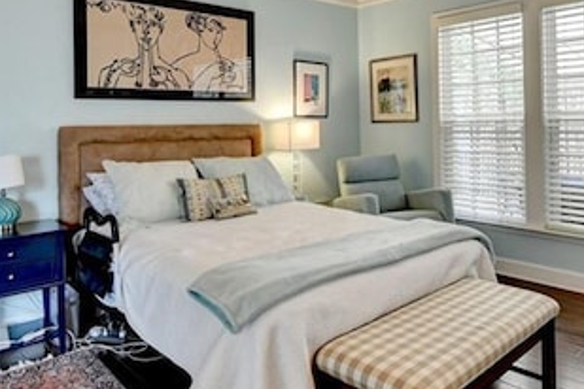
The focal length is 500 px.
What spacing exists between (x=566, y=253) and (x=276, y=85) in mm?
2783

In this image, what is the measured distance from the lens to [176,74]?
3897mm

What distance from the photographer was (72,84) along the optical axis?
342cm

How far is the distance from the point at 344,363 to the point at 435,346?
1.13ft

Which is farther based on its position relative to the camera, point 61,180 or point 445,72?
point 445,72

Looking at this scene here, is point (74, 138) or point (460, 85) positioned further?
point (460, 85)

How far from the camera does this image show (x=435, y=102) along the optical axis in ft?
15.1

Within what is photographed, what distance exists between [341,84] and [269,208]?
205 centimetres

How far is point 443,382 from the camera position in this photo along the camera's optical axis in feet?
5.65

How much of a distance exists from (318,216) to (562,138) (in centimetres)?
207

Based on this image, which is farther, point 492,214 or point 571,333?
point 492,214

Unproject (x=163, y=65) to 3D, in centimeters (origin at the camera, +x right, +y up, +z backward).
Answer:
(-99, 101, -381)

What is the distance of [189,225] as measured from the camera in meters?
3.13

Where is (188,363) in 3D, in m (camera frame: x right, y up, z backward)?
(-0.43, -0.68, -2.23)

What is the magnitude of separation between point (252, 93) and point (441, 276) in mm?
2511

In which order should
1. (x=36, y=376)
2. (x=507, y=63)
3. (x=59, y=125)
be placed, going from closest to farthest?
(x=36, y=376), (x=59, y=125), (x=507, y=63)

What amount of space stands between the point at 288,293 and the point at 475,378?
29.2 inches

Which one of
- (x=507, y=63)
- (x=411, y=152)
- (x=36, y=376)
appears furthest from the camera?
(x=411, y=152)

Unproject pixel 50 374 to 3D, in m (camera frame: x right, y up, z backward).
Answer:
(-1.26, -0.91, -2.85)

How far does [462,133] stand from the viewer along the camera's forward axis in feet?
14.7

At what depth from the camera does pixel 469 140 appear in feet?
14.5

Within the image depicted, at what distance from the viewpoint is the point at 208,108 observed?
13.6 ft

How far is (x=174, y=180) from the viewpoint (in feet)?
11.1
